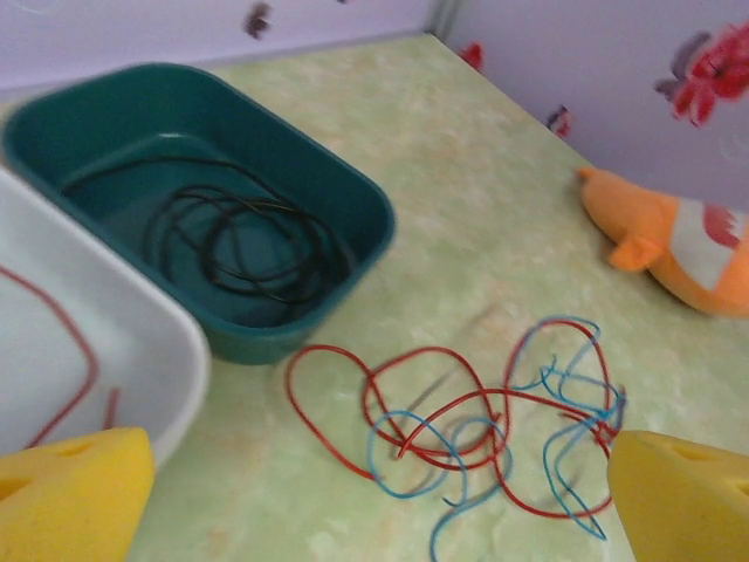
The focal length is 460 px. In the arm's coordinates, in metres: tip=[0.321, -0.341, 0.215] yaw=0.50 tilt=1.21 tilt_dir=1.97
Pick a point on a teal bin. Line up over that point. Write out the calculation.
Teal bin: at (279, 227)
Spot straight below the gripper: below the picture
Error right in the picture ≈ -0.038 m
Error up in the picture ≈ 0.229 m
Picture right, in the arm's axes = (cos(yaw), sin(yaw)) = (cos(0.50), sin(0.50)) = (0.878, 0.479)
Picture up, in the arm's axes = (-sin(yaw), cos(yaw)) = (-0.479, 0.878)
Move = error right × picture right + error up × picture up = -0.038 × (0.878, 0.479) + 0.229 × (-0.479, 0.878) = (-0.143, 0.183) m
New position = tip + move = (0.321, -0.341) + (-0.143, 0.183) = (0.178, -0.158) m
Distance to move = √((-0.143)² + 0.183²) = 0.232 m
Lined up already (within 0.02 m)? 0.232 ≥ 0.02, so no
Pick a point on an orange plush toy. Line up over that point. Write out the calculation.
Orange plush toy: at (691, 242)
Spot straight below the gripper: below the picture
Error right in the picture ≈ 0.319 m
Error up in the picture ≈ 0.254 m
Picture right, in the arm's axes = (cos(yaw), sin(yaw)) = (cos(0.50), sin(0.50)) = (0.878, 0.479)
Picture up, in the arm's axes = (-sin(yaw), cos(yaw)) = (-0.479, 0.878)
Move = error right × picture right + error up × picture up = 0.319 × (0.878, 0.479) + 0.254 × (-0.479, 0.878) = (0.158, 0.376) m
New position = tip + move = (0.321, -0.341) + (0.158, 0.376) = (0.479, 0.035) m
Distance to move = √(0.158² + 0.376²) = 0.408 m
Lined up already (within 0.02 m)? 0.408 ≥ 0.02, so no
